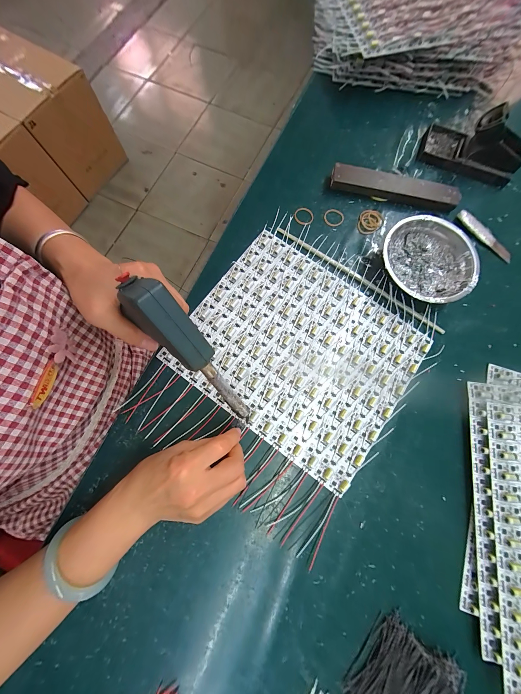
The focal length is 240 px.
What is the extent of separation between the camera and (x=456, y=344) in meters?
0.328

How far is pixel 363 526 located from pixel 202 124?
6.450 ft

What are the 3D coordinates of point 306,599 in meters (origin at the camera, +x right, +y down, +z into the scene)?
(0.051, 0.280, 0.262)

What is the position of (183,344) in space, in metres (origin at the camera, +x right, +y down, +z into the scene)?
(-0.064, -0.002, 0.198)

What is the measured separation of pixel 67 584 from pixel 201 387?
0.677ft

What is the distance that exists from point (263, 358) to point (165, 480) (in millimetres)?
172

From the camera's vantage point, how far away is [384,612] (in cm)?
26.0

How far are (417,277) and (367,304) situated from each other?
88 mm

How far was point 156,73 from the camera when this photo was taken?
56.71 inches

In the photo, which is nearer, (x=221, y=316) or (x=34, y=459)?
(x=34, y=459)

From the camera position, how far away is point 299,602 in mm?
262

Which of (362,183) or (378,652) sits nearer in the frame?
(378,652)

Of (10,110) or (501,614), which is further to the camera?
(10,110)

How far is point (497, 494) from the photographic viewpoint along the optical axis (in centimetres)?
27.0

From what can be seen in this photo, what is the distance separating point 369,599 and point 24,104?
1.632 m

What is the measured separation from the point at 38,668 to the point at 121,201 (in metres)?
1.480

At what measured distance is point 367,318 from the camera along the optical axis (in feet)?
1.086

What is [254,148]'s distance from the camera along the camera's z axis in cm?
145.6

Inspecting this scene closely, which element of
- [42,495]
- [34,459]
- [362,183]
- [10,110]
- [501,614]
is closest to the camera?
[34,459]

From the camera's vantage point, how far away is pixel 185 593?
10.22 inches

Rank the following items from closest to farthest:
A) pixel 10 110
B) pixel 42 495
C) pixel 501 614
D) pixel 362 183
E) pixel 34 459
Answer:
1. pixel 34 459
2. pixel 501 614
3. pixel 42 495
4. pixel 362 183
5. pixel 10 110

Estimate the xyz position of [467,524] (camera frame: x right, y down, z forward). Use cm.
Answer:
(24.4, 21.0, 28.0)

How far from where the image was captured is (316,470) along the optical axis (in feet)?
0.949
